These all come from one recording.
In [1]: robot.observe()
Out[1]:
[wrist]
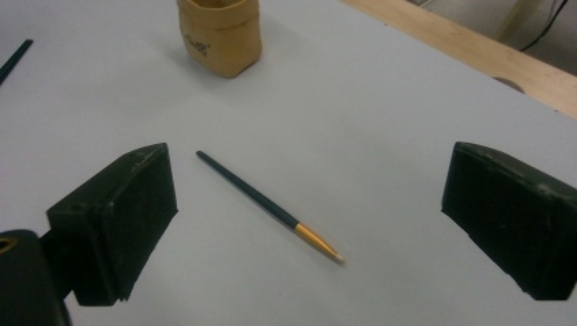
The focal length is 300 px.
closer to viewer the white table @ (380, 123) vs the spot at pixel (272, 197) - the spot at pixel (272, 197)
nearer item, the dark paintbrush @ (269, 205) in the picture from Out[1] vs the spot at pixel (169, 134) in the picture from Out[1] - the dark paintbrush @ (269, 205) in the picture from Out[1]
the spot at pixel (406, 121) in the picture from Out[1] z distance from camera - 28.1 cm
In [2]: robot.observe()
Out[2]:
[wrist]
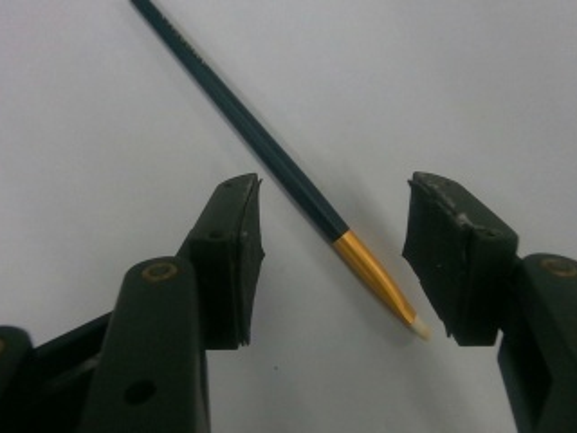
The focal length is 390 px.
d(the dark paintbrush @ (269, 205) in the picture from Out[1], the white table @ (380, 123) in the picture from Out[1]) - 13.4 cm
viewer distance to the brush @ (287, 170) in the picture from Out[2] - 13.1 cm
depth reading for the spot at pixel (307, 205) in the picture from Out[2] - 13.0 cm
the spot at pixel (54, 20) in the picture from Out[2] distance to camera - 13.9 cm
